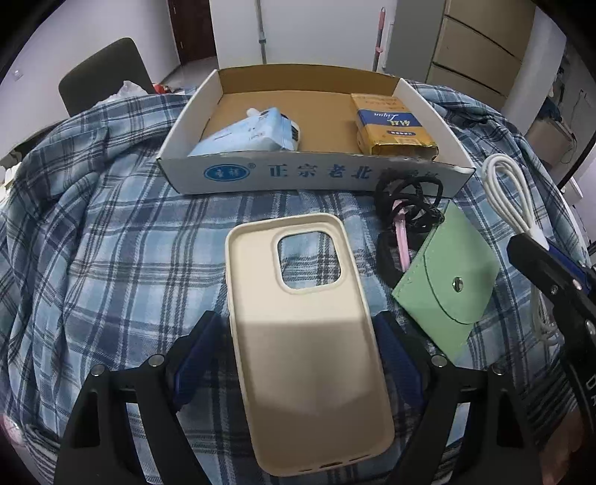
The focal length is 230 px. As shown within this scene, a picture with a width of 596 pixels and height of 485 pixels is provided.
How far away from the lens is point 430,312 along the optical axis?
4.42 inches

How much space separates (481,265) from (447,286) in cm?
4.4

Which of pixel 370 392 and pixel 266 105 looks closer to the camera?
pixel 370 392

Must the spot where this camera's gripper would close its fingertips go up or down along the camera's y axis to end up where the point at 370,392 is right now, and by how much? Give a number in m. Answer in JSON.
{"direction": "down", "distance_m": 0.040}

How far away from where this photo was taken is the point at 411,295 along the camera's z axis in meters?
0.114

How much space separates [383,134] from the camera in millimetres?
148

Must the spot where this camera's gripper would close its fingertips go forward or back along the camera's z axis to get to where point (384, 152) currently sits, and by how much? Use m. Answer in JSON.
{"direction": "forward", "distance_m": 0.019}

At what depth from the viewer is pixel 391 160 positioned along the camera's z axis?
132 mm

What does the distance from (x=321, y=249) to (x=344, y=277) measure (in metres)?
0.023

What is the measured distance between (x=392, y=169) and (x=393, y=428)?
0.162 metres

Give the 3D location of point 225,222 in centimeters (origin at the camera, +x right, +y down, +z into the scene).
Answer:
(-5.0, -2.0, 15.2)

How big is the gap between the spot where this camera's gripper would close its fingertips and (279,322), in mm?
15

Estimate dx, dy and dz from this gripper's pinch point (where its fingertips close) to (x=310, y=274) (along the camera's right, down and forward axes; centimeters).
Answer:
(0.8, -2.1, 0.5)

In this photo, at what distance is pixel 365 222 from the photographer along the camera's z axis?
0.150 m

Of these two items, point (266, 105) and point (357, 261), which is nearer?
point (357, 261)

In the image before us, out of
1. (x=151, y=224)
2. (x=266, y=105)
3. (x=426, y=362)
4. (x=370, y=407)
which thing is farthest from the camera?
(x=266, y=105)

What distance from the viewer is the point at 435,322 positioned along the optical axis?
0.111m

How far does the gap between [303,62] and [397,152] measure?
124.5 centimetres

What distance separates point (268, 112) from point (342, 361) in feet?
0.536

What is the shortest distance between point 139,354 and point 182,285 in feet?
0.184

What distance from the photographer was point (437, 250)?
123 mm

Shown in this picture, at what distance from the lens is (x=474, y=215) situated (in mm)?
163

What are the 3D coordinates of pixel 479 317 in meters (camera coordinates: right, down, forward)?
(0.124, 0.045, 0.115)

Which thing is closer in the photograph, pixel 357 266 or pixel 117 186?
pixel 357 266

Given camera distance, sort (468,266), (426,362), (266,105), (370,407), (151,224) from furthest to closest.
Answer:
(266,105) > (151,224) > (468,266) > (370,407) > (426,362)

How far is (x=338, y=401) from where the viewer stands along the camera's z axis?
100 mm

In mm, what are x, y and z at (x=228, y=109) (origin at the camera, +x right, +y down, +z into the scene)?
(-80, -163, 217)
